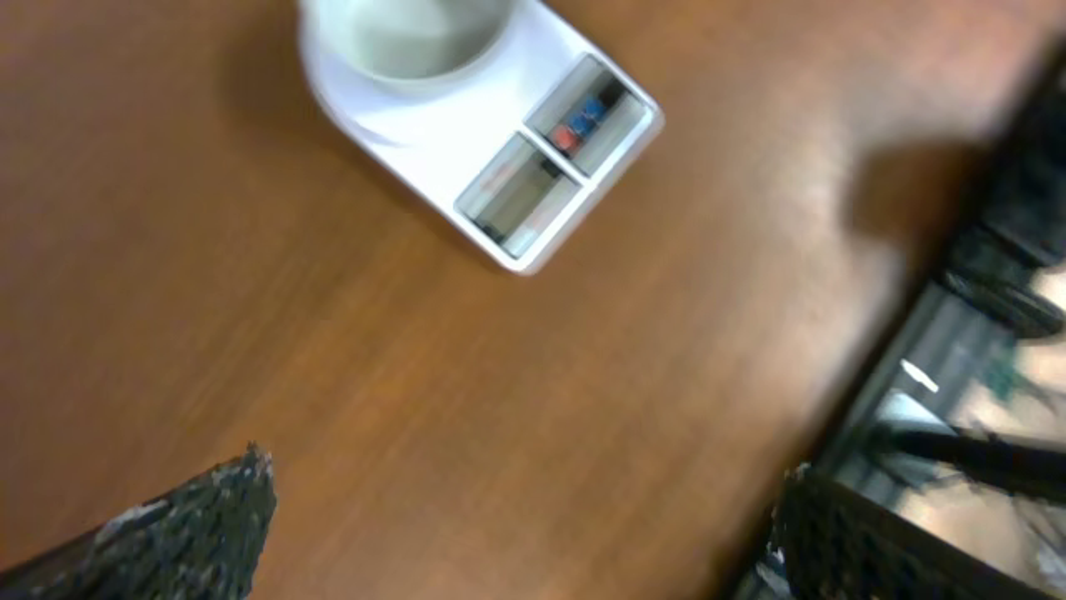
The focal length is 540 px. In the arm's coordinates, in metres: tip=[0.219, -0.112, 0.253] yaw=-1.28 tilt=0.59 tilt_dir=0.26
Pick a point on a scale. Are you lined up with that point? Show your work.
Scale: pixel (512, 147)
Going straight down, the gripper lands at: (522, 405)
Offset right in the picture ≈ -0.010 m
Offset up in the picture ≈ 0.167 m
Picture right, in the arm's axes = (cos(yaw), sin(yaw)) = (cos(-1.28), sin(-1.28)) = (0.287, -0.958)
Picture up, in the arm's axes = (-sin(yaw), cos(yaw)) = (0.958, 0.287)
Move = offset right × picture right + offset up × picture up = -0.010 × (0.287, -0.958) + 0.167 × (0.958, 0.287) = (0.157, 0.058) m
Target = tip + move = (0.219, -0.112) + (0.157, 0.058) = (0.376, -0.054) m
Length of the move = √(0.157² + 0.058²) = 0.167 m
Lined up (within 0.02 m)? 0.167 ≥ 0.02, so no
